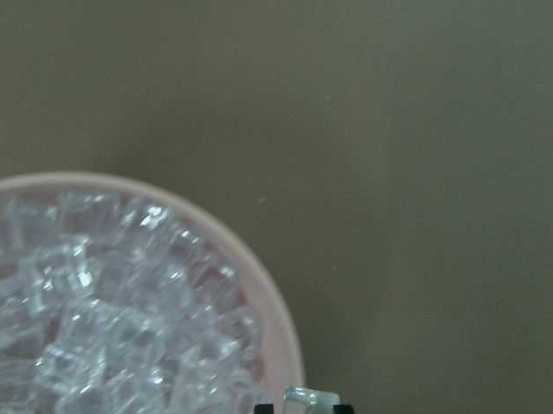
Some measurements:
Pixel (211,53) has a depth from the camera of 26 cm.
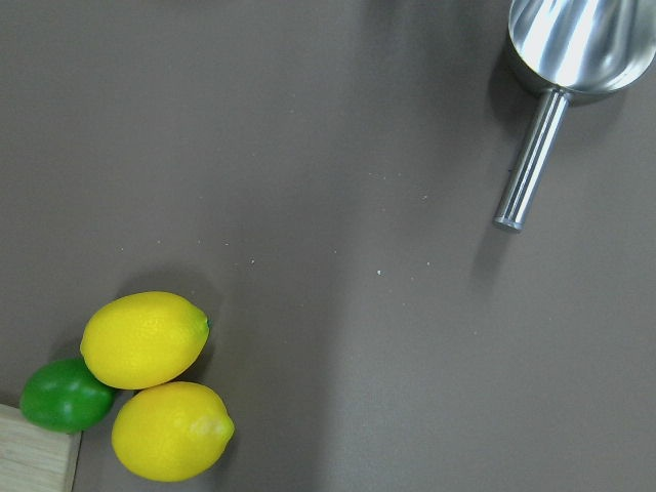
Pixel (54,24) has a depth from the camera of 38 cm.
